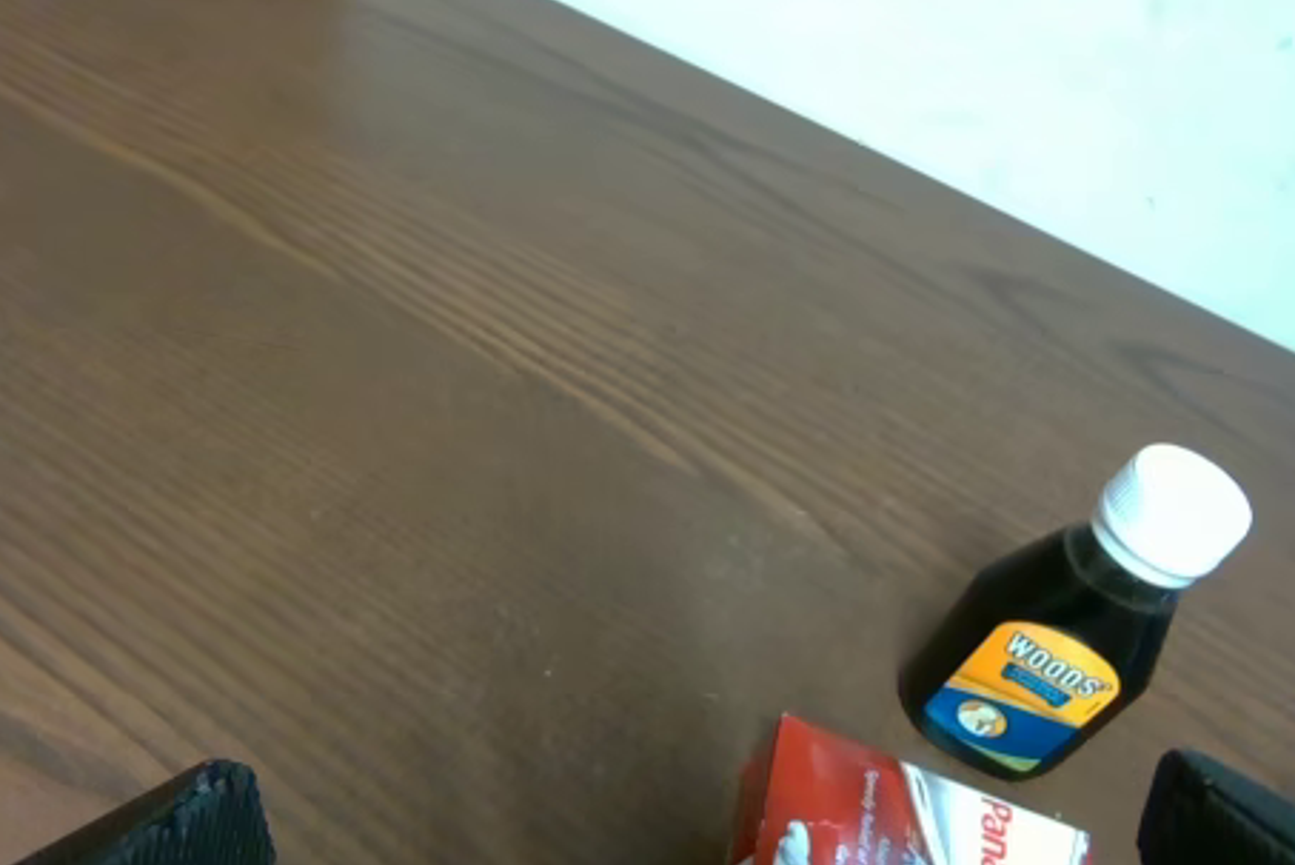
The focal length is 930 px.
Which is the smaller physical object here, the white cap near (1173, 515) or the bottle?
The white cap.
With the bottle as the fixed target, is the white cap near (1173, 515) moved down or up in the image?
Down.
